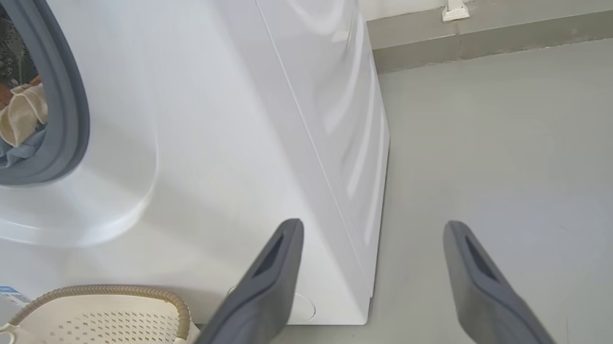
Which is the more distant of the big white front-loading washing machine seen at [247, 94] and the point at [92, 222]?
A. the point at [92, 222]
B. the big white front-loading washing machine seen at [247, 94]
A
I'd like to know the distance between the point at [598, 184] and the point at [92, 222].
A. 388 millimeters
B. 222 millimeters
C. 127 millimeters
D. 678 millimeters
D
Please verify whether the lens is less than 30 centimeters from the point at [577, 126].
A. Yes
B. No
B
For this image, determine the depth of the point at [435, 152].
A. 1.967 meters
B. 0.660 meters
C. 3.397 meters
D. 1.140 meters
B
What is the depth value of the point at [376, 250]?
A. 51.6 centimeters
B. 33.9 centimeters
A
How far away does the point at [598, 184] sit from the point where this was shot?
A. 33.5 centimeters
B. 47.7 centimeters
B
